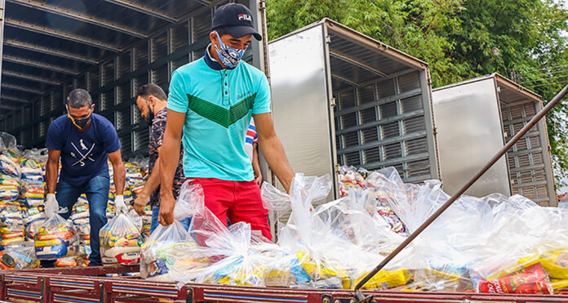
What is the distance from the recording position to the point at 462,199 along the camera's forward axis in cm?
206

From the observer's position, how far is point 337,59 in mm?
7262

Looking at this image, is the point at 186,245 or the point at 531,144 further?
the point at 531,144

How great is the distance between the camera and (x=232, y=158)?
2.71 m

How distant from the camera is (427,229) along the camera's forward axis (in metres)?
1.74

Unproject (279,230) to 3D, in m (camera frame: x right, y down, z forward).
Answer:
(-0.02, 0.34, 2.26)

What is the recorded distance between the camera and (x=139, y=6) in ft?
18.1

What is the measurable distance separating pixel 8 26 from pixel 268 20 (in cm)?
831

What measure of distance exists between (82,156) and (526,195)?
27.9 feet

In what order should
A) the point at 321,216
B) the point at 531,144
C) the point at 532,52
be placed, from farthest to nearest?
the point at 532,52 > the point at 531,144 > the point at 321,216

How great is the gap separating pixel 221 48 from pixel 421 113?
528 cm

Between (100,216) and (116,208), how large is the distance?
14cm

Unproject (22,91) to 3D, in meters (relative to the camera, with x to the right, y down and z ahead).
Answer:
(-3.73, -0.86, 7.49)

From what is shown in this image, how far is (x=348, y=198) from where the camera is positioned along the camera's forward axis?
2.12 m

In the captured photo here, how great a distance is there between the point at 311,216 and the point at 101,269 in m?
1.94

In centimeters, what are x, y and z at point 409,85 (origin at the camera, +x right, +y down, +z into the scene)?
(182, -96, 762)

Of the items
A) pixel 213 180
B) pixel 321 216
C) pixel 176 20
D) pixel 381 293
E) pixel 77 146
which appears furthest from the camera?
pixel 176 20

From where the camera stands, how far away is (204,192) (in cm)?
258

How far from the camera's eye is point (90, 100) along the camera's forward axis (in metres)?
4.31

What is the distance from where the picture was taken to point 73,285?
85.0 inches

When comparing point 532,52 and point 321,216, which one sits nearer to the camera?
point 321,216

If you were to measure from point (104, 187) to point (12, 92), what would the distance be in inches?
158

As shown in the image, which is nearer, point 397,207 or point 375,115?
point 397,207
